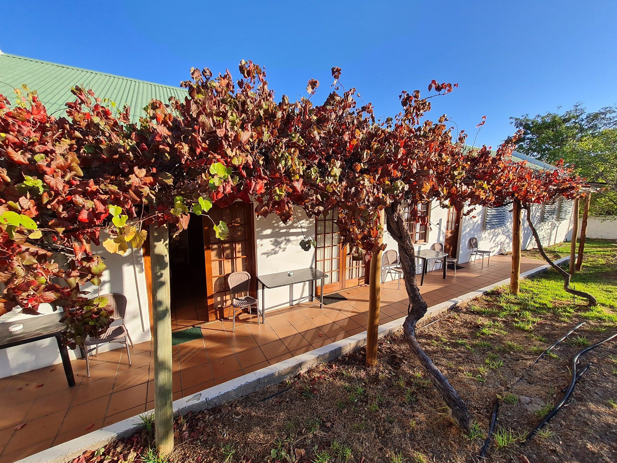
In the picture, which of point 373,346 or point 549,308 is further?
point 549,308

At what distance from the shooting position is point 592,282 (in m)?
5.80

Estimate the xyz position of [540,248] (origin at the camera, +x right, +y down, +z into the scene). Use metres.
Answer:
(4.88, 0.35, 4.95)

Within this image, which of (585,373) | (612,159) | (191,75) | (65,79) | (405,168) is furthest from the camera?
(612,159)

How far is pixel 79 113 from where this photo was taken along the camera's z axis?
1.18 metres

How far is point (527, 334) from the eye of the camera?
138 inches

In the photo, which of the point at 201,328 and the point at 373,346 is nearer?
the point at 373,346

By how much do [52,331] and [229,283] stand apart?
6.42 feet

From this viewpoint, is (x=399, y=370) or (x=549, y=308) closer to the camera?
(x=399, y=370)

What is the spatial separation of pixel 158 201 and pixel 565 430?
3.62 m

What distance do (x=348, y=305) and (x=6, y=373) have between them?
15.3 ft

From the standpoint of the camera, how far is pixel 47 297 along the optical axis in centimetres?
101

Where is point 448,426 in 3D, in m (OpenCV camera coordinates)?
(1.24, 1.72, 2.08)

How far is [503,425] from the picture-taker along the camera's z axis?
2074 millimetres

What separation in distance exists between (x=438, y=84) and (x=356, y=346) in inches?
123

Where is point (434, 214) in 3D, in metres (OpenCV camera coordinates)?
(3.42, -0.47, 6.37)

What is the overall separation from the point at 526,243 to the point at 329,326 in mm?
10437

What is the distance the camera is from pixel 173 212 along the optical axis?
1.17 meters

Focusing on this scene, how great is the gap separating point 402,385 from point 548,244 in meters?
12.5

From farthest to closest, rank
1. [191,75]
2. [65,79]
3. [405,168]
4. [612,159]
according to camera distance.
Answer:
[612,159] > [65,79] > [405,168] > [191,75]

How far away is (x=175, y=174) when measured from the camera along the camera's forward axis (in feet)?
4.40

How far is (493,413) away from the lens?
7.05ft

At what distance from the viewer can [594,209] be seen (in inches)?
332
